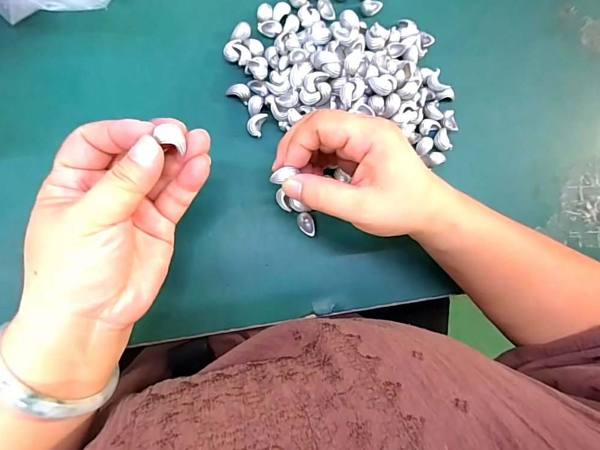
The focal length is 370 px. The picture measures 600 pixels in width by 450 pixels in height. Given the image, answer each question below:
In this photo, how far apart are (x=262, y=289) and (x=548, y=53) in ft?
1.151

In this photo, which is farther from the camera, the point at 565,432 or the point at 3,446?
the point at 3,446

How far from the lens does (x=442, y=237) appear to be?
24.3 centimetres

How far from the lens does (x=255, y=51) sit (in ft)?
1.013

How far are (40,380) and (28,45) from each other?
0.260 meters

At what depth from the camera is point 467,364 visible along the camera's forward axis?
20.5cm

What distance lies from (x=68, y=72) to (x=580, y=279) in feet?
1.377

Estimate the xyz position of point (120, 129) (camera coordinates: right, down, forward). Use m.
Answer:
(-0.093, -0.050, 0.193)

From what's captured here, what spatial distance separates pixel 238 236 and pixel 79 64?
188 mm

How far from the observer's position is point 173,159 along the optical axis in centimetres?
21.2

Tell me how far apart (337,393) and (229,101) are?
0.238m

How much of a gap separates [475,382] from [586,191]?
0.256 metres

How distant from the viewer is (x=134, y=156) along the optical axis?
0.190 m

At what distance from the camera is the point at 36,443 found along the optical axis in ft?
0.649

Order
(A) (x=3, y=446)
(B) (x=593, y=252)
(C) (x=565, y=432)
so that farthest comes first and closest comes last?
(B) (x=593, y=252)
(A) (x=3, y=446)
(C) (x=565, y=432)

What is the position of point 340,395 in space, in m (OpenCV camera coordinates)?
(0.020, 0.085, 0.183)

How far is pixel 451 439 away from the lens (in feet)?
0.539

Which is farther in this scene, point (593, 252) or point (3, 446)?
point (593, 252)

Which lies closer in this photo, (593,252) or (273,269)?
(273,269)

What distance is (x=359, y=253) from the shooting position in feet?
1.016

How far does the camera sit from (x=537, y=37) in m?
0.351

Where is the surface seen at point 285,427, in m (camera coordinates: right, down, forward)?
(-0.007, 0.097, 0.176)

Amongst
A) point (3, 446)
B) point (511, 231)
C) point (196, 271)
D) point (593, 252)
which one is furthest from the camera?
point (593, 252)
